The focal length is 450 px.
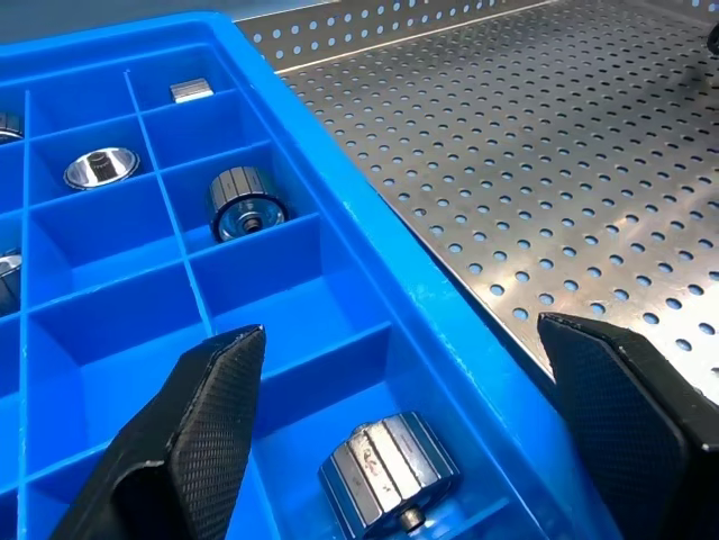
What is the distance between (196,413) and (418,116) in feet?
0.927

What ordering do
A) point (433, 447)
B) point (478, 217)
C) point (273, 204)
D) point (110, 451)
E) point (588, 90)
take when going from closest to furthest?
point (110, 451), point (433, 447), point (273, 204), point (478, 217), point (588, 90)

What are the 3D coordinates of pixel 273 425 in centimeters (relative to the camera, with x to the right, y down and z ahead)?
(-2.8, 5.0, 14.2)

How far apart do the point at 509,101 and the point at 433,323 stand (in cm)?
26.6

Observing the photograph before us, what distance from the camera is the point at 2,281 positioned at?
0.512 feet

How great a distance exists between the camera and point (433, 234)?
0.758 feet

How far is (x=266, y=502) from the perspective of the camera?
10.3cm

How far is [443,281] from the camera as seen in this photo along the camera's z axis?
0.120 meters

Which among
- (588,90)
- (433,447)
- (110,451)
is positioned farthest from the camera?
(588,90)

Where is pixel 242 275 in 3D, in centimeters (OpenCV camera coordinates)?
(-4.5, 0.1, 16.8)

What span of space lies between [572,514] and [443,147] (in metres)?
0.239

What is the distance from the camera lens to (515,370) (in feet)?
0.338

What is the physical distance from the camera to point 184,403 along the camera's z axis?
2.71 inches

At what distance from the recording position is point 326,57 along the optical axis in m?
0.373

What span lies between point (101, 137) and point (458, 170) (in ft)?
0.631

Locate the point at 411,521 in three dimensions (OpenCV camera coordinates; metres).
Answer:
(0.013, 0.062, 0.109)

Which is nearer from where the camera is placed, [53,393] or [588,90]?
[53,393]

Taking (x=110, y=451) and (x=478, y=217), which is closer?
(x=110, y=451)

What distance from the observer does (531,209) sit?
0.799 ft

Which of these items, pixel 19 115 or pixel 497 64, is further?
pixel 497 64

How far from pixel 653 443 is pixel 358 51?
0.387 metres

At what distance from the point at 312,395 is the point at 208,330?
3.8cm

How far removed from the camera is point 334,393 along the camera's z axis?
0.481 ft
